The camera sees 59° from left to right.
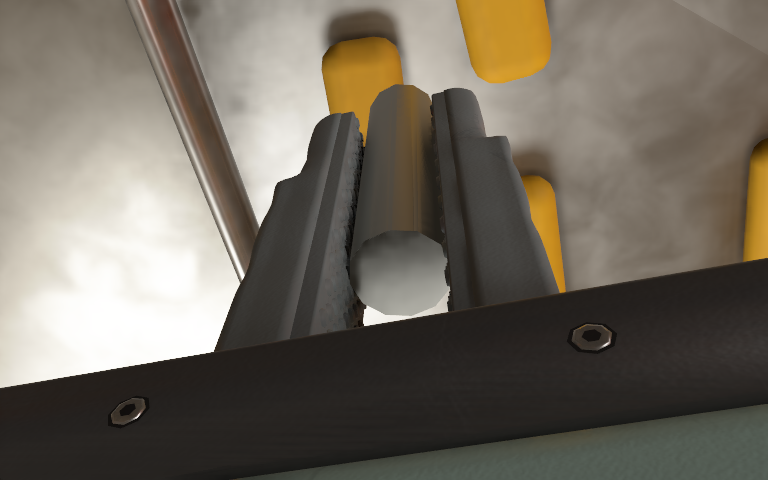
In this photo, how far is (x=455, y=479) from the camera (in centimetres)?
5.6

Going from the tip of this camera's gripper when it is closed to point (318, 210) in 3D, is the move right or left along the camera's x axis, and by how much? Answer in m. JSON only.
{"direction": "left", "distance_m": 0.018}

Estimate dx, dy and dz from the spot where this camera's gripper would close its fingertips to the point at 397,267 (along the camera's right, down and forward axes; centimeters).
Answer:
(-0.2, 3.1, -5.5)

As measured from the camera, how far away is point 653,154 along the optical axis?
51.3cm

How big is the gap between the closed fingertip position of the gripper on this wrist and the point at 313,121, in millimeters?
334

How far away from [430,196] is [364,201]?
1.4 centimetres

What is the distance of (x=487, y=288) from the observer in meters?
0.096

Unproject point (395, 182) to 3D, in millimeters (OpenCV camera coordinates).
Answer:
(2, -12, 141)

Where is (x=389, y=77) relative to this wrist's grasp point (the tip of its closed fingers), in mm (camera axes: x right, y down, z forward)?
(-1, -83, 274)

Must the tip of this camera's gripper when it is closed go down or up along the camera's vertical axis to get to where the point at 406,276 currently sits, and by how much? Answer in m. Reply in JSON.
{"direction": "down", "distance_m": 0.033}

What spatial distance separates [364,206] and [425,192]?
0.51 inches

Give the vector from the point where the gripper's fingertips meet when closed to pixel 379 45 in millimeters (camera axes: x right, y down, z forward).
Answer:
(-8, -104, 269)

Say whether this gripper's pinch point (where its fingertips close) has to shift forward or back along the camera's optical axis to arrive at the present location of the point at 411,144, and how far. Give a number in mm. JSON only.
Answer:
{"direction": "back", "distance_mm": 25}

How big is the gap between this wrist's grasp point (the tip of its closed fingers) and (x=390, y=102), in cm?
1.2

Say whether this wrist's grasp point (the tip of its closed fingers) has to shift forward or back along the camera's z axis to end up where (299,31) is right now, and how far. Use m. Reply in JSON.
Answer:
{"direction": "forward", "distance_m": 0.290}

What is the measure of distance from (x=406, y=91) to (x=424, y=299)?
0.081 metres

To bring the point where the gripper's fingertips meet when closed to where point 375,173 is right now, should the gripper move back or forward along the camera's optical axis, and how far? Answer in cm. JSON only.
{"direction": "back", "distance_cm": 3.4}

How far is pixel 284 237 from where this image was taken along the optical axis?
12.5 centimetres

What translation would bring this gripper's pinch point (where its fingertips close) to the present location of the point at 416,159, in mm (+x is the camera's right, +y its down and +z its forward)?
(2, 8, -32)

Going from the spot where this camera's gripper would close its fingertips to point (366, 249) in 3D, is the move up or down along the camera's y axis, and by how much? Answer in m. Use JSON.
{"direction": "down", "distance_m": 0.028}
